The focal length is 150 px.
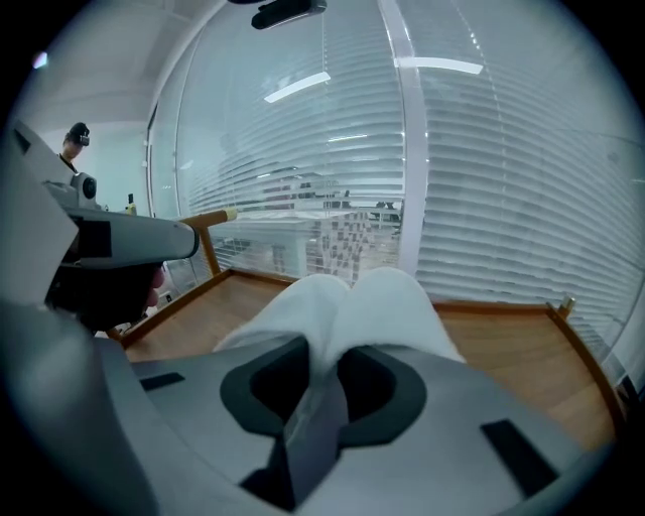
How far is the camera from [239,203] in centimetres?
43.2

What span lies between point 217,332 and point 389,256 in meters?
0.317

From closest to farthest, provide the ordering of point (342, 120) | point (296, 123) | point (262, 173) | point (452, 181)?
point (452, 181), point (342, 120), point (296, 123), point (262, 173)

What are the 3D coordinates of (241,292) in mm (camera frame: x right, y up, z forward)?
(-144, -55, 236)

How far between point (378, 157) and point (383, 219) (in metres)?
0.117

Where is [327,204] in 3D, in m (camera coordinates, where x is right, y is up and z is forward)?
(0.002, 0.122, 0.317)

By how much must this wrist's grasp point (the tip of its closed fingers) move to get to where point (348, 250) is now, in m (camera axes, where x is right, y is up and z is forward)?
(0.056, 0.075, 0.226)

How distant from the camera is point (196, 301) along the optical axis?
0.213m

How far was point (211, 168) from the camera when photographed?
1.430 feet

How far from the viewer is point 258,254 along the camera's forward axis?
0.473m

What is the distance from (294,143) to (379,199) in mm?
232

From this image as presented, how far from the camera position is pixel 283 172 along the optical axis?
0.334 m

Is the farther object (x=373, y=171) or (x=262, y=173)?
(x=262, y=173)

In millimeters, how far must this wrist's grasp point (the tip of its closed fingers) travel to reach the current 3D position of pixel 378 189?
264

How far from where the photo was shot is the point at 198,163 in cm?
46.1

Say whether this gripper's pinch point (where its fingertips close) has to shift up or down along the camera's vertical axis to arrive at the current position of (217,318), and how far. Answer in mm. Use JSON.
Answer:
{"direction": "down", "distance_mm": 31}

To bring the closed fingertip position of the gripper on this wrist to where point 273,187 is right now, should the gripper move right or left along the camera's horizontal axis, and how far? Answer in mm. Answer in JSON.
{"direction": "left", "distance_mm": 129}

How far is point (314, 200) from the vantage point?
0.326 m

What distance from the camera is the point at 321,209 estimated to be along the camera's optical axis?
12.87 inches

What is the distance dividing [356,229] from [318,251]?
109 millimetres

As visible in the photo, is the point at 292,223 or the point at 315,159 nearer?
the point at 315,159

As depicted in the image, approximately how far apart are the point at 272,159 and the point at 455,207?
0.411 meters

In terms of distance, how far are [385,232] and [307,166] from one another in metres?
0.220

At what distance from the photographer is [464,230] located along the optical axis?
211 mm

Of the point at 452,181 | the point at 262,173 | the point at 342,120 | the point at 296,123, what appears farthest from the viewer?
the point at 262,173

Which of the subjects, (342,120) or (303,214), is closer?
(342,120)

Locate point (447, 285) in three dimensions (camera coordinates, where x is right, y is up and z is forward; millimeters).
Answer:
(242, -51, 252)
